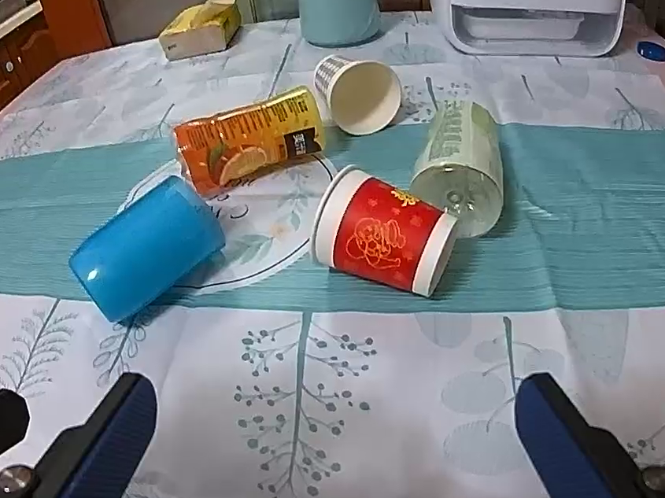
Before I do anything, I need to know how wide the orange juice bottle at pixel (x=222, y=150) is.
(1) 5.6 centimeters
(2) 3.2 centimeters
(1)
How much does the orange juice bottle at pixel (x=222, y=150) measure along its longest side?
(1) 46.7 centimeters
(2) 23.6 centimeters
(3) 11.9 centimeters
(3)
What's the depth to the teal canister at pixel (x=340, y=11)?
(1) 58.2 centimeters
(2) 110.1 centimeters
(3) 208.3 centimeters
(1)
